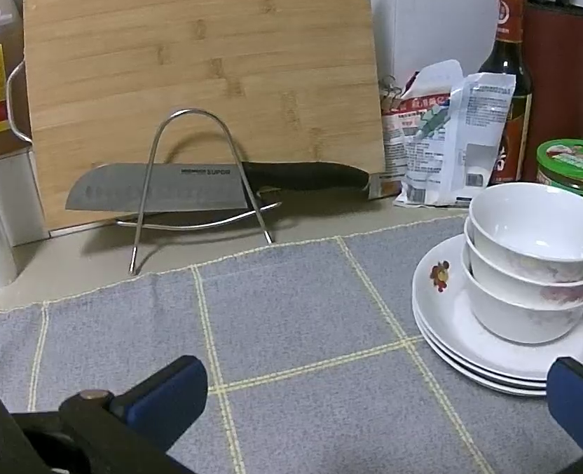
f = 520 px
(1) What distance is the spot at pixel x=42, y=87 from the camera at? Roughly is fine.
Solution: approximately 45 cm
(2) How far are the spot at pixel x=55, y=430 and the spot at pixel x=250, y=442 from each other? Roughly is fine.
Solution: approximately 26 cm
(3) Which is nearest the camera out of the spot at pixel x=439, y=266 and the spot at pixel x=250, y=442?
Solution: the spot at pixel x=250, y=442
